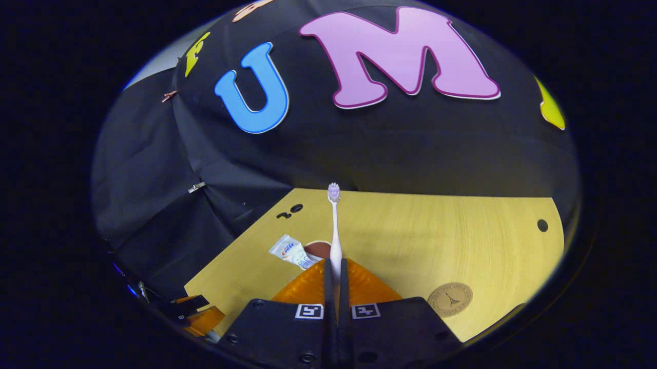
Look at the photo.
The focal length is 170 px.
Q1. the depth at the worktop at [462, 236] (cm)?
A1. Roughly 27.5 cm.

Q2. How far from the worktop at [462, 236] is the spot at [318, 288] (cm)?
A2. My estimate is 36.9 cm.

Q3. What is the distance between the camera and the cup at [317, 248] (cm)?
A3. 28.5 cm.

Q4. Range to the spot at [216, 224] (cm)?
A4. 82.1 cm from the camera.

